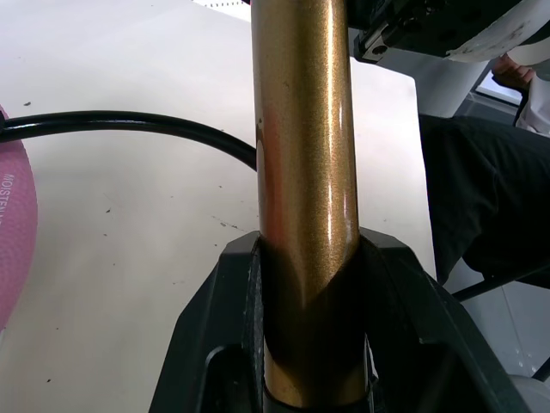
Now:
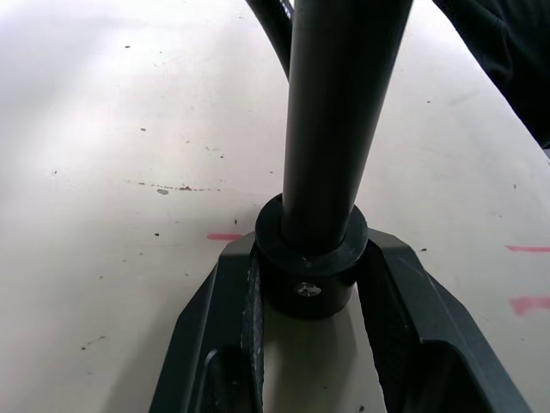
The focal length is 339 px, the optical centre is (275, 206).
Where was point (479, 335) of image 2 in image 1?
on the gripper
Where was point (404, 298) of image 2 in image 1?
on the gripper
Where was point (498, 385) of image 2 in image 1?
on the gripper
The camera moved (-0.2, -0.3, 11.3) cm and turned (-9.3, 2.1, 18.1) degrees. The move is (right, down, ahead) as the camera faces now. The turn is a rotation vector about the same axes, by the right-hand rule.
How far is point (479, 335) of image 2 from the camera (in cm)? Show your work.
Match in image 1: it moves with the camera, so can't triangulate
Depth by eye ≈ 6.0 cm
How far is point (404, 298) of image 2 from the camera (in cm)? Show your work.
Match in image 1: it moves with the camera, so can't triangulate
Depth by eye ≈ 6.3 cm
